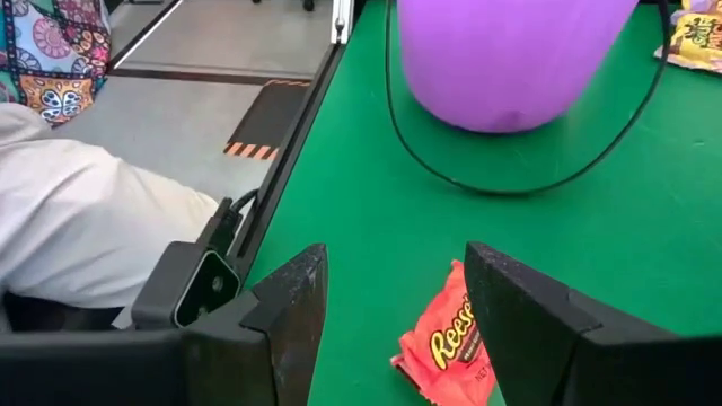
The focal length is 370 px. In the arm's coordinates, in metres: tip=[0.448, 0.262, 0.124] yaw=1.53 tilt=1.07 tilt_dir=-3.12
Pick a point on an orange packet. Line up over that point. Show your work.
Orange packet: at (445, 346)
Going straight down, the gripper lands at: (402, 361)
Gap right in the image: about 0.022 m
Gap up in the image: about 0.008 m
Image right, in the arm's axes = (cos(yaw), sin(yaw)) = (cos(1.53), sin(1.53)) = (0.041, 0.999)
Image up, in the arm's axes = (-sin(yaw), cos(yaw)) = (-0.999, 0.041)
Move = gap right * image right + gap up * image up = 0.022 * (0.041, 0.999) + 0.008 * (-0.999, 0.041) = (-0.007, 0.022) m
Target = tip + move = (0.448, 0.262) + (-0.007, 0.022) = (0.441, 0.284) m
Length of the move = sqrt((-0.007)^2 + 0.022^2) = 0.023 m
Already lined up (within 0.02 m)? 0.023 >= 0.02, so no
